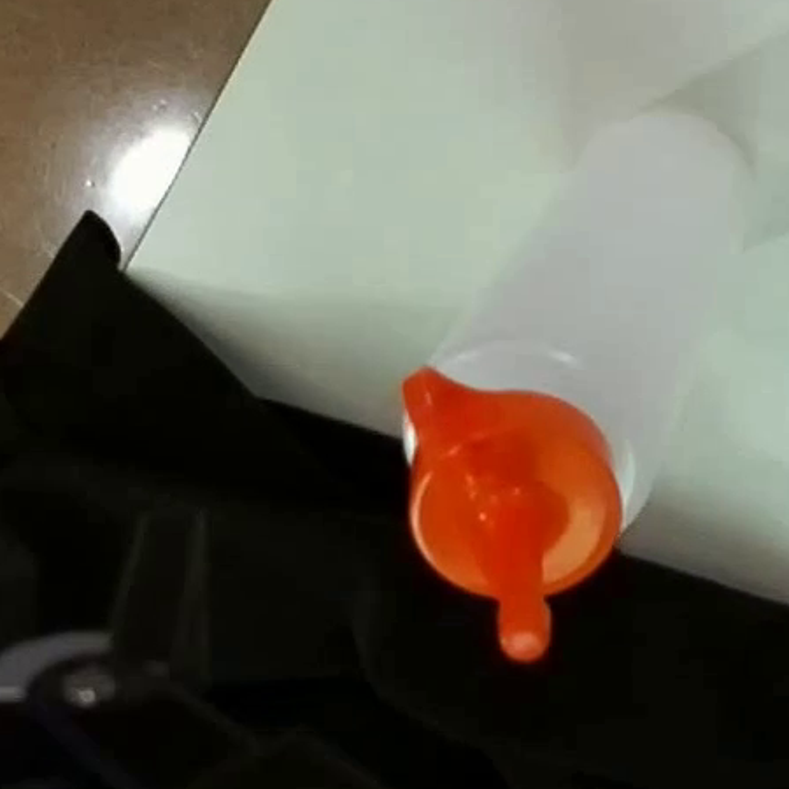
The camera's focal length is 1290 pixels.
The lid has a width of 4.2 cm.
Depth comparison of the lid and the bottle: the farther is the bottle.
